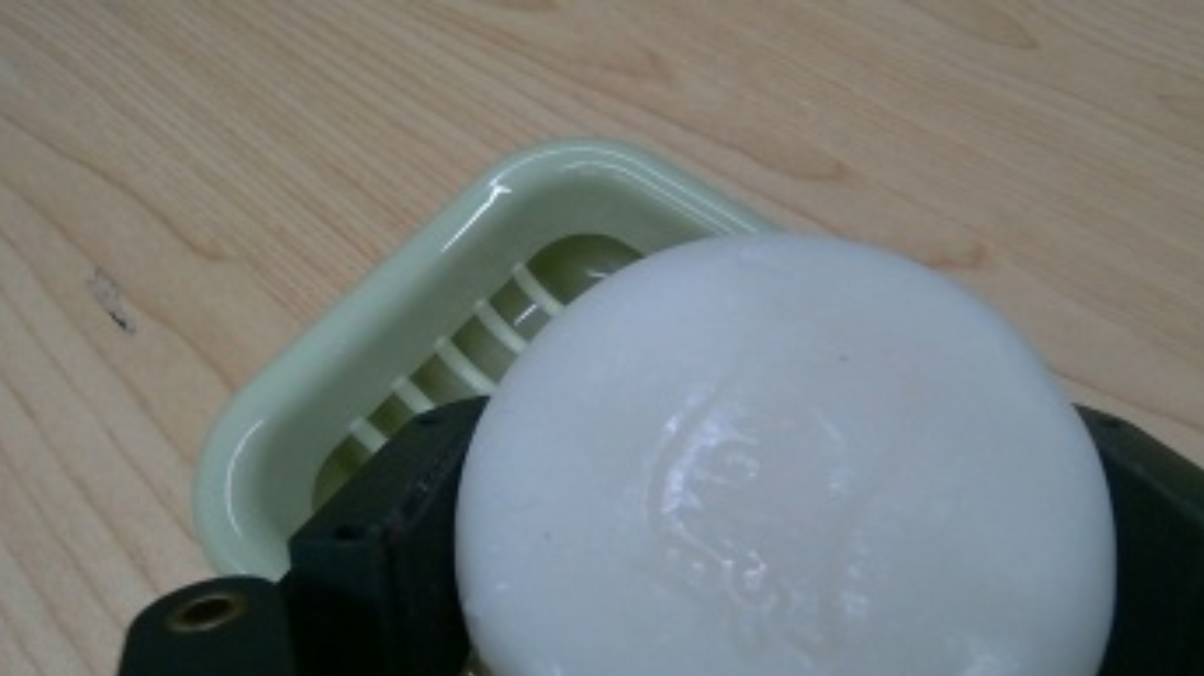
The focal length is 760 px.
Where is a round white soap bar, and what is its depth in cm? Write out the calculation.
Location: (785, 527)
Edges: (460, 537), (1111, 537)
Apparent size = 1111 − 460 = 651 px
Physical size ≈ 6.0 cm
Distance = focal length × physical size ÷ apparent size = 760 × 6.0 ÷ 651 = 7.0 cm
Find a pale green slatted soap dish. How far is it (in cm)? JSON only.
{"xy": [579, 204], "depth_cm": 11.9}
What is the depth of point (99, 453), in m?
0.14
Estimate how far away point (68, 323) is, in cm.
14.7
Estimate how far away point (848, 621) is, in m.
0.06
